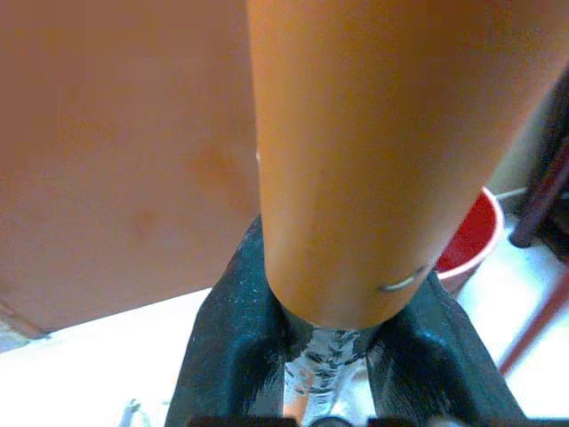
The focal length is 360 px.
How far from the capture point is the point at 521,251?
896mm

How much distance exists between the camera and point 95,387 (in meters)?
0.801

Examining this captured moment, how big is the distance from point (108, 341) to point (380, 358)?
95.8 cm

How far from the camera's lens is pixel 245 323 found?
0.198 feet

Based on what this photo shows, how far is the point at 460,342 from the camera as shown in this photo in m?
0.062

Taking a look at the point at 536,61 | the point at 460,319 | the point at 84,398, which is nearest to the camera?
the point at 536,61

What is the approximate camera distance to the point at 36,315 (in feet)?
2.712

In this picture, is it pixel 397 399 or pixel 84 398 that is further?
pixel 84 398

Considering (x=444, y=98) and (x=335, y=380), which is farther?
(x=335, y=380)

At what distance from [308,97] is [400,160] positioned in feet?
0.046

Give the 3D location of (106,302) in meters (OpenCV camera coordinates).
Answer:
(-0.432, 0.208, 0.855)

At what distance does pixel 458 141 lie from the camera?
0.044 m

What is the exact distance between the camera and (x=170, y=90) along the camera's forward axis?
0.517m

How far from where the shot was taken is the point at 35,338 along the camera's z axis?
2.903ft

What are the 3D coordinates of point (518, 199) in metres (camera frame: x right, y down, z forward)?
(0.574, -0.037, 0.900)

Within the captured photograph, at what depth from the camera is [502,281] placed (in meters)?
0.849

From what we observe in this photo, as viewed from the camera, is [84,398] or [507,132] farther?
[84,398]

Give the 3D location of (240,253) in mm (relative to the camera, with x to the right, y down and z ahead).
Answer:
(-10, 8, 73)

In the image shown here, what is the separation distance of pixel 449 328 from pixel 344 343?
0.062ft

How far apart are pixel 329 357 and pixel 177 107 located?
531 mm

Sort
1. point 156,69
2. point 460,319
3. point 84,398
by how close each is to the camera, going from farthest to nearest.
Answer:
point 84,398 → point 156,69 → point 460,319

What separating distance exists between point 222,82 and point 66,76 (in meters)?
0.204

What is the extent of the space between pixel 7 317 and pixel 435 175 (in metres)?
1.020
